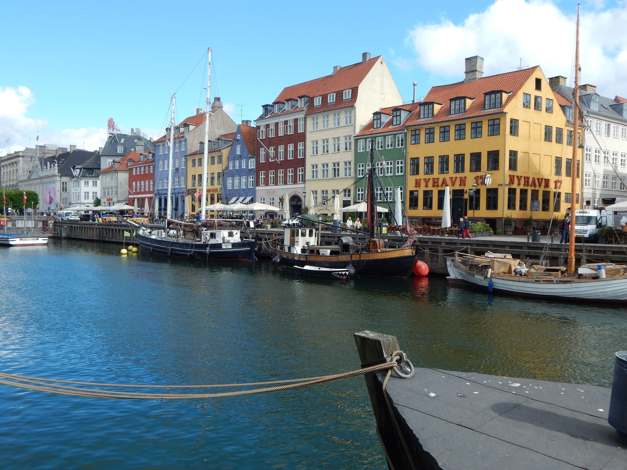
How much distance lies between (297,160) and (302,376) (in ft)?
174

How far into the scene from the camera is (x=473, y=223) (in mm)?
43125

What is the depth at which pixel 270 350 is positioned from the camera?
15977 mm

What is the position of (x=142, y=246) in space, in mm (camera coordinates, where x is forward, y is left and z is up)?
(55312, 18285, -1199)

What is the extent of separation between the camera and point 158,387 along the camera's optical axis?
10.6m

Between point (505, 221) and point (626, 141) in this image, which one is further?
point (626, 141)

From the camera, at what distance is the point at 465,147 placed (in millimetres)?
47031

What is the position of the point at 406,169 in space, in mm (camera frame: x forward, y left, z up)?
(52250, -9353, 6567)

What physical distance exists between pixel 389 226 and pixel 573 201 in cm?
1962

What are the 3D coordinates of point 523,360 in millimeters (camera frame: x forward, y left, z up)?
(15195, -6165, -3670)

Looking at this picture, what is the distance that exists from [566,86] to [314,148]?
29.4 m

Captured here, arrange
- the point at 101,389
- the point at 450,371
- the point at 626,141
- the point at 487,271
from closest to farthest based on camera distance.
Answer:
1. the point at 450,371
2. the point at 101,389
3. the point at 487,271
4. the point at 626,141

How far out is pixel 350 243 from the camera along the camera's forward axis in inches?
1380

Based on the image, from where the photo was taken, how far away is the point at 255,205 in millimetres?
52344

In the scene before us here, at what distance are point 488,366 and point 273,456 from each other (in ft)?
25.2

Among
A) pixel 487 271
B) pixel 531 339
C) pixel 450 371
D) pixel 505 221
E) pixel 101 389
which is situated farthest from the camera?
pixel 505 221

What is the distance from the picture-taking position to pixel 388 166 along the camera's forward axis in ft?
177

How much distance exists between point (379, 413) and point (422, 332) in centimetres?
1240

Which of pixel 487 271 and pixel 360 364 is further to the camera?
pixel 487 271

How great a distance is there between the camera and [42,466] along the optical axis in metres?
8.83

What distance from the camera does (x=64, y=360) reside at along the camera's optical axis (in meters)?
14.7

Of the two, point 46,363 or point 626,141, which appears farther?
point 626,141

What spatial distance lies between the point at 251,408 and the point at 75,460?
3.65m
